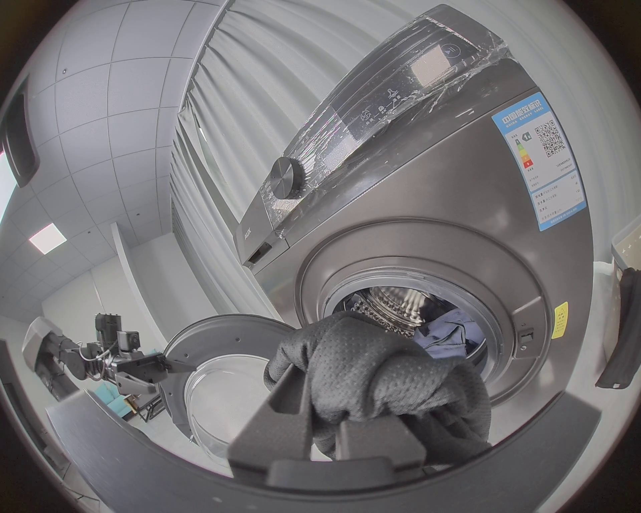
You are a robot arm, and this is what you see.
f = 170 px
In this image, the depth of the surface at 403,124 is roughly 13 cm.
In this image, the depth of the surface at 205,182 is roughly 150 cm.
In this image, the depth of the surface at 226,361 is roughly 31 cm.
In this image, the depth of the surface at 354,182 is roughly 18 cm.
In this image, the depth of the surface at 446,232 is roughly 15 cm.
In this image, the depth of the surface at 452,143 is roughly 11 cm.
